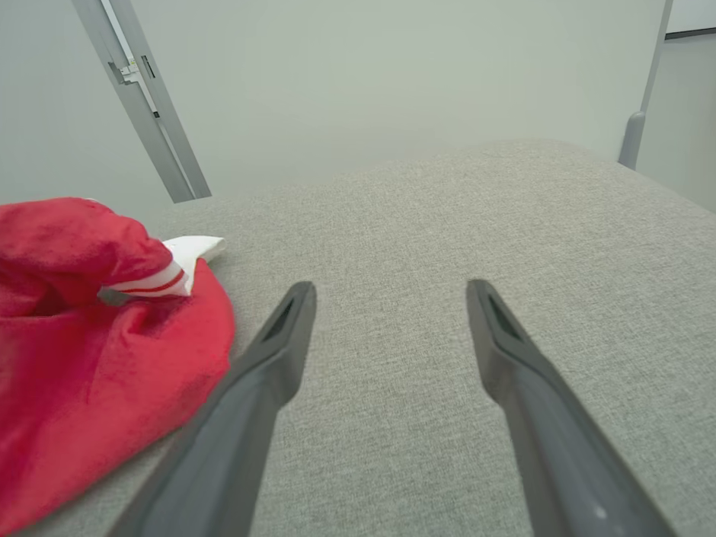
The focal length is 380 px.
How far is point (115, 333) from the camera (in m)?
0.20
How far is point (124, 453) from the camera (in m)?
0.17
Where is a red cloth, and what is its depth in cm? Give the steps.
Location: (43, 378)
Opposite edges: (62, 199), (62, 503)
Size in pixels = 503 - 199 = 304 px
Physical size ≈ 15.0 cm
Distance = focal length × physical size / size in pixels = 380 × 15.0 / 304 = 18.8 cm
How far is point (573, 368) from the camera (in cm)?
19.4
